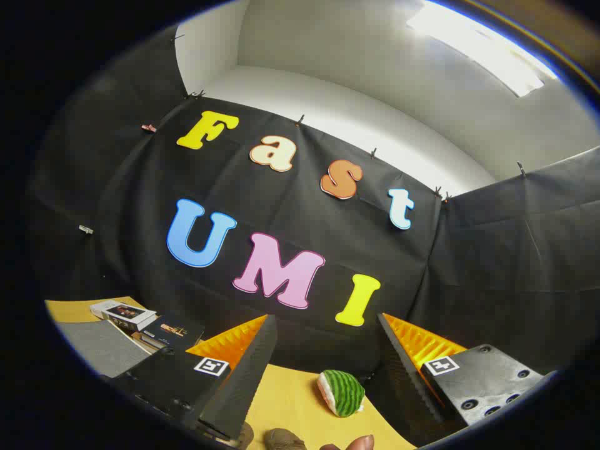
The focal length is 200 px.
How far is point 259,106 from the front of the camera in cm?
128.5

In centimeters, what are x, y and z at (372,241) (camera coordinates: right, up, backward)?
(38.3, -10.1, -104.3)

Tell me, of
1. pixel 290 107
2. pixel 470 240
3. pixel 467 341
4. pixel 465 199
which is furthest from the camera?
pixel 290 107

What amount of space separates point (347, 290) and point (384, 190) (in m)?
0.708

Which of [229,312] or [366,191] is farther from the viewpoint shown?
[366,191]

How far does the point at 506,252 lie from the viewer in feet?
1.882

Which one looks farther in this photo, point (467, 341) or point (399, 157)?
point (399, 157)

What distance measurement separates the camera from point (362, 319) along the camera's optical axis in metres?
0.911

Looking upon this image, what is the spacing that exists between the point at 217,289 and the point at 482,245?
1.334m

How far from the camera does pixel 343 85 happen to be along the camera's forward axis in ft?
5.515

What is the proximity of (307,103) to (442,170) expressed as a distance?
1345 millimetres

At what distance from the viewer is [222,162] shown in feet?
3.287

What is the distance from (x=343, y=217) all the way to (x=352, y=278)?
0.361 m

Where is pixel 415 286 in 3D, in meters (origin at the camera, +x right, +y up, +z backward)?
(0.666, -0.416, -1.015)

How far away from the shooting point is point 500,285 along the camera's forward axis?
1.733 feet

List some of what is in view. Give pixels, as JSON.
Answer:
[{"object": "green striped watermelon-slice toy", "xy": [340, 392]}, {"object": "grey flat mat", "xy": [103, 347]}]

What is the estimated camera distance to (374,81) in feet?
4.838

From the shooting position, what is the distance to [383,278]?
990 millimetres
